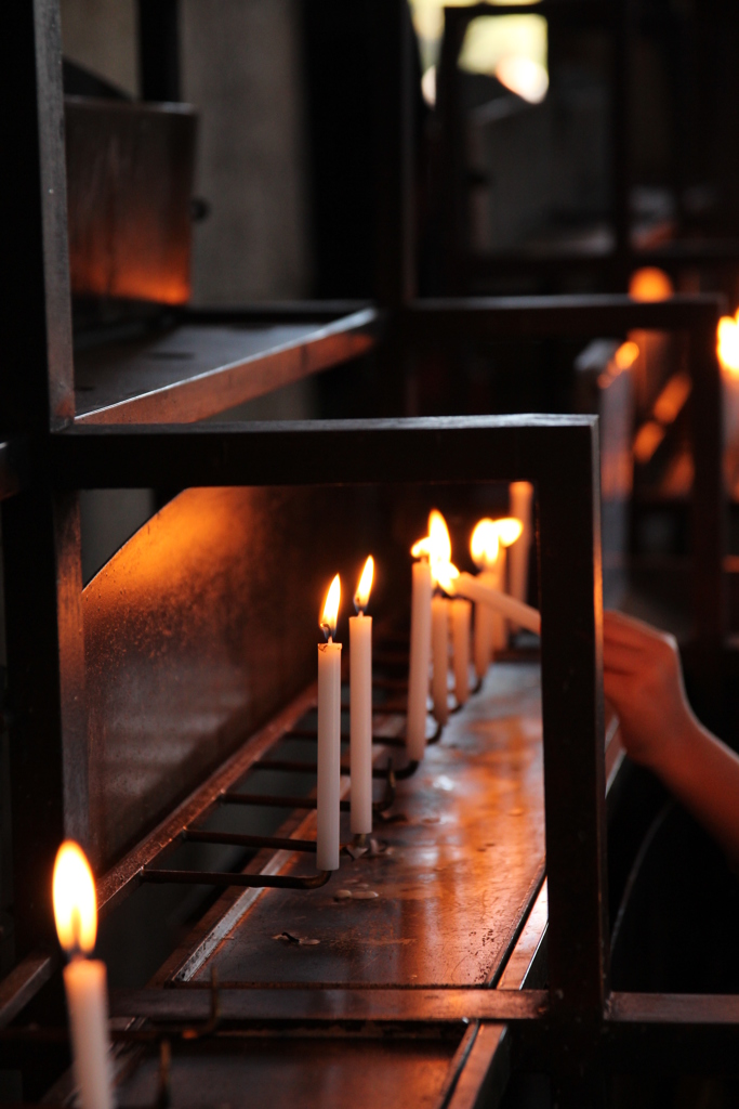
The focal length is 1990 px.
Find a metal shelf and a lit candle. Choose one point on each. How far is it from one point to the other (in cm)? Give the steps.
Metal shelf: pixel (210, 363), depth ≈ 163.0 cm
Lit candle: pixel (329, 735), depth ≈ 136.7 cm
Offset across the image ≈ 29.9 cm
Depth offset = 163.0 − 136.7 = 26.3 cm
Distance = √(offset across the image² + depth offset²) = √(29.9² + 26.3²) = 39.8 cm
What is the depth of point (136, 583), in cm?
151.1
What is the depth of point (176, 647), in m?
1.626
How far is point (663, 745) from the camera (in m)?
1.664
